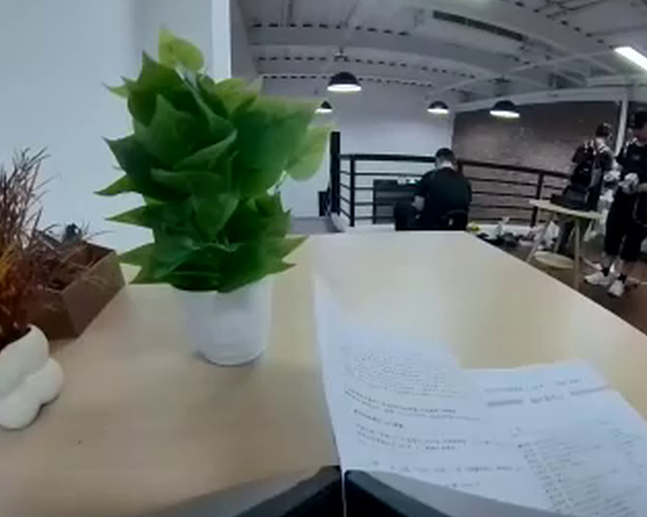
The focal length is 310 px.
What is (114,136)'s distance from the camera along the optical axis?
33.42 inches

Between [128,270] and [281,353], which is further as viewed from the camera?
[128,270]

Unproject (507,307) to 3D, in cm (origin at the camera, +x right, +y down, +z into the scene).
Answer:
(28.5, 6.8, 42.9)

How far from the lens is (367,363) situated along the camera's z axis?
30.9 centimetres

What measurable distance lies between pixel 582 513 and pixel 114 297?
0.678 meters

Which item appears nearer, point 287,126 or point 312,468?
point 312,468

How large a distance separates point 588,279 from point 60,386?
11.932 feet

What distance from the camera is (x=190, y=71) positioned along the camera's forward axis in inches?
8.00

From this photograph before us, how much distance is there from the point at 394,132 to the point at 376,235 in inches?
214.16

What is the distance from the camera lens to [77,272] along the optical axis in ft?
1.425

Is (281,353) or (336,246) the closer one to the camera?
(281,353)

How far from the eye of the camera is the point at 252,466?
7.80 inches

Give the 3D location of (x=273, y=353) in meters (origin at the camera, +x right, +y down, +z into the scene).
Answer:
(-0.059, 0.107, 0.339)

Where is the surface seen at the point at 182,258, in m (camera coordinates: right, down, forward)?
(-0.122, -0.003, 0.260)

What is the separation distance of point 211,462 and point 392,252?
569mm

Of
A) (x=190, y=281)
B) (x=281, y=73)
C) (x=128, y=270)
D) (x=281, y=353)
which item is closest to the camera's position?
(x=190, y=281)

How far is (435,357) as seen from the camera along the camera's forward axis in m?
0.317

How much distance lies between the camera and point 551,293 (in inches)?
19.04

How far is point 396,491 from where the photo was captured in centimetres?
7.5

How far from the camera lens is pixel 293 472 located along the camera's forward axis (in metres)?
0.192

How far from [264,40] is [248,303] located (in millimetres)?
5315

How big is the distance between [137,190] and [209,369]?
0.194 m

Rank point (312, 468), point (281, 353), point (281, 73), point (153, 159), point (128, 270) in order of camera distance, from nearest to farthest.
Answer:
point (312, 468), point (153, 159), point (281, 353), point (128, 270), point (281, 73)
